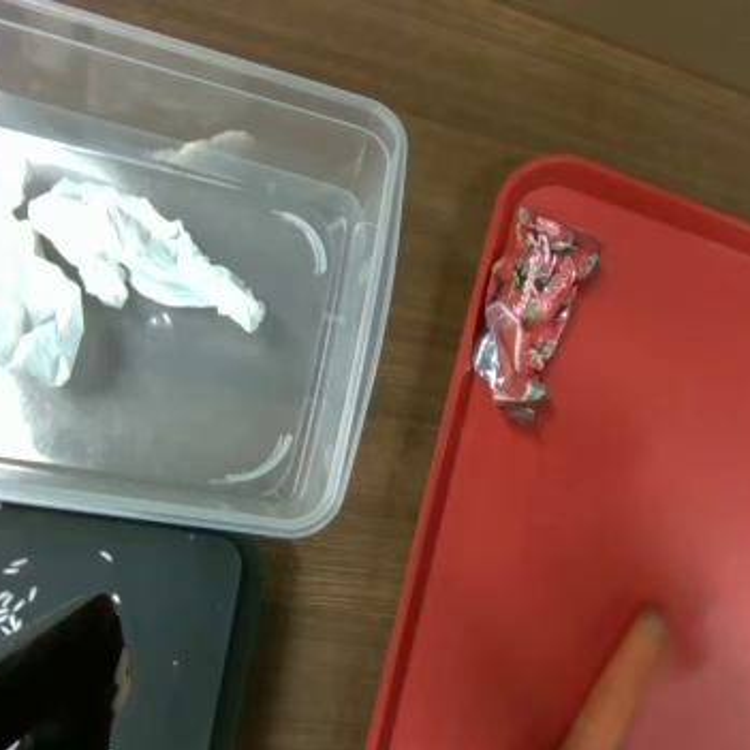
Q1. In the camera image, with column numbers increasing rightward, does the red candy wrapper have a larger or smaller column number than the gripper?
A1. larger

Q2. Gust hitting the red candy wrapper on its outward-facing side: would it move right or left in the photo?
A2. left

